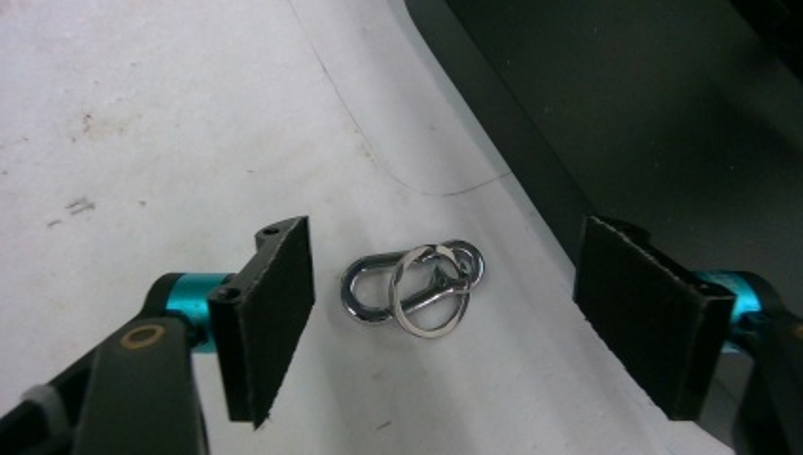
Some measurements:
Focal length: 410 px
Q: What's the actual width across the metal clip in cm?
A: 2.7 cm.
Q: What size is the metal clip along its longest edge in cm?
A: 4.4 cm.
